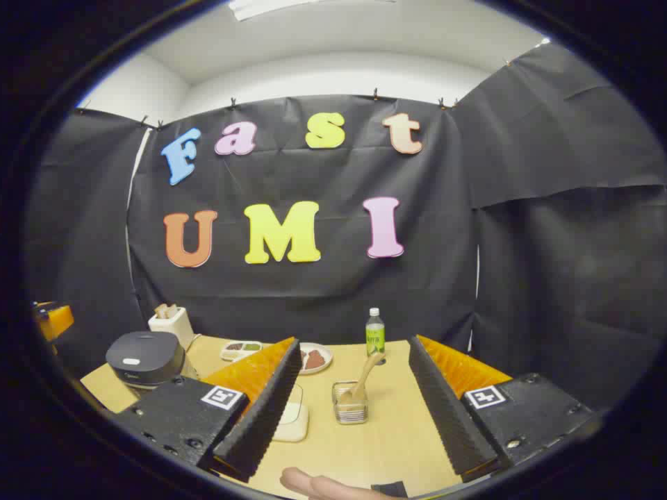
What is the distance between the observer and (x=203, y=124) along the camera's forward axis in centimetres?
90.4

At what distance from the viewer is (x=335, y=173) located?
3.305 feet

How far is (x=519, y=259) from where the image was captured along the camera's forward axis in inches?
26.51

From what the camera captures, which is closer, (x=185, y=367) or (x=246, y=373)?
(x=246, y=373)

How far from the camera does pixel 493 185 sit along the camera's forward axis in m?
0.767

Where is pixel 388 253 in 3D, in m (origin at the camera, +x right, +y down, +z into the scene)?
(0.255, 0.016, 1.004)

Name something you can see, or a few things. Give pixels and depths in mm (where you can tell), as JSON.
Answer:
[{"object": "shallow white dish", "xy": [292, 417], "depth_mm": 372}, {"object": "clear square chopstick holder", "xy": [350, 402]}, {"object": "white toaster", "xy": [171, 321], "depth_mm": 617}, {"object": "wooden spoon", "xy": [367, 375]}, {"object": "divided white tray", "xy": [241, 350], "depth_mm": 739}, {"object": "white cap", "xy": [374, 312], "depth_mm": 701}]

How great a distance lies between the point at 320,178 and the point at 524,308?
112.9 cm

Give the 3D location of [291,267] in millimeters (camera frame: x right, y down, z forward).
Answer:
(-194, 91, 1004)

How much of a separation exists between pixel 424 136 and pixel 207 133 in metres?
1.180

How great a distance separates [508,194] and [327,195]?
2.688 ft

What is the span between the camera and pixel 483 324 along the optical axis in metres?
0.868

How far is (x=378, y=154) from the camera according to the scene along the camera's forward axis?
3.249 ft

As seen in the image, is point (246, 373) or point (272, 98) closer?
point (246, 373)

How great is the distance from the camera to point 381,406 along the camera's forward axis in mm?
433

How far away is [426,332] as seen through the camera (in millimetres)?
978

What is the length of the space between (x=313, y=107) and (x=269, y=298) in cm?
113.8

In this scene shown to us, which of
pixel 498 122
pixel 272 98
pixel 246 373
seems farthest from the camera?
pixel 272 98
